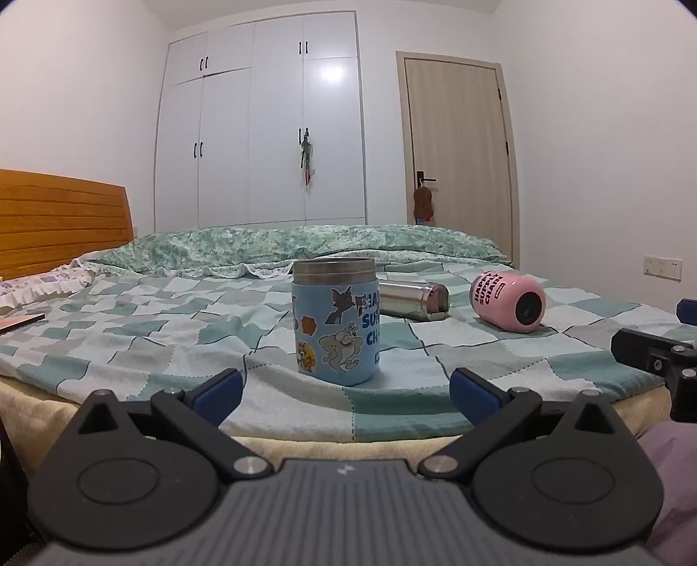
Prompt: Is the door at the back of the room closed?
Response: Yes, the door is closed.

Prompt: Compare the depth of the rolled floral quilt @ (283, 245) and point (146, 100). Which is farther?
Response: point (146, 100)

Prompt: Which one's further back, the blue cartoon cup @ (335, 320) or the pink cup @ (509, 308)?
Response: the pink cup

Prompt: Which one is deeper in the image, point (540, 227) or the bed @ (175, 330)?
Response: point (540, 227)

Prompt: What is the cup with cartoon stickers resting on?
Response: The bed

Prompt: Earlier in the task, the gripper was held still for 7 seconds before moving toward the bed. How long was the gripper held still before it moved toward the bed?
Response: 7 seconds

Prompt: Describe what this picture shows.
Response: A black two-fingered gripper faces a bed with a patchwork-patterned cover, where a blue cartoon cup, a shiny metal container and a pink cup are placed, with white wardrobes and a wooden door behind.

